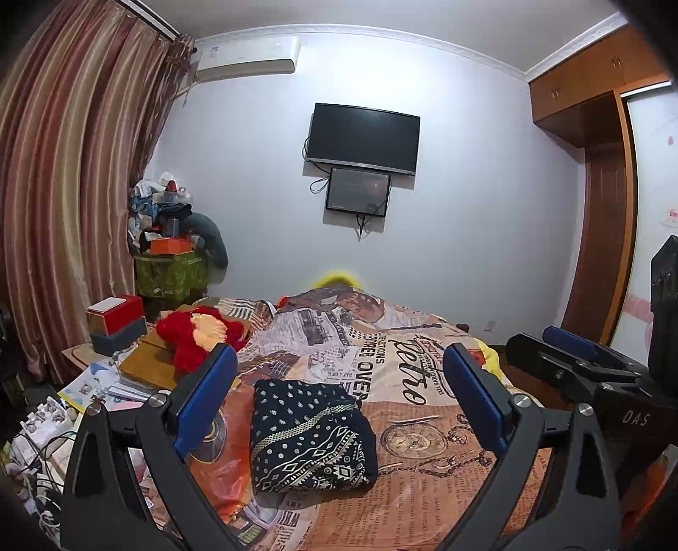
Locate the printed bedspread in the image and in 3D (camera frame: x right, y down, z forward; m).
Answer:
(428, 479), at (0.129, 0.298, 0.274)

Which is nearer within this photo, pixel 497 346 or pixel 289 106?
pixel 289 106

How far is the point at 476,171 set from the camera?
166.9cm

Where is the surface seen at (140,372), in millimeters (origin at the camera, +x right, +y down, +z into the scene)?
(-580, 286, 550)

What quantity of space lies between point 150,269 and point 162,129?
1.27 m

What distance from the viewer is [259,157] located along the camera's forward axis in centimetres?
169.8

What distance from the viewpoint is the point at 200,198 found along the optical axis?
5.767ft

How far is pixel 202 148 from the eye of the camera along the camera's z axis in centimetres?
168.1

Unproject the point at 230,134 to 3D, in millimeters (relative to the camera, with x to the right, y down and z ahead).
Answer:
(-837, -1075, 1662)

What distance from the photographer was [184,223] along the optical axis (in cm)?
148.8

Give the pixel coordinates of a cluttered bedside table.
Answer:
(85,389)

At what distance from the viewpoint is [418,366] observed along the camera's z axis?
0.65 metres

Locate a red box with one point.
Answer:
[114,313]

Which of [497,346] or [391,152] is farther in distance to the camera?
[497,346]

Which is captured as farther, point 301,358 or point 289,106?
point 289,106

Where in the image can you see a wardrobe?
(601, 211)

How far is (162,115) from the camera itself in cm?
149.8

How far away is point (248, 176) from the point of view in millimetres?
1728

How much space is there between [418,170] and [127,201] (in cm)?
215.0

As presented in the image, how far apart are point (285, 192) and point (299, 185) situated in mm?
113

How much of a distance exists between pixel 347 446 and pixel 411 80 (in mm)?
2186
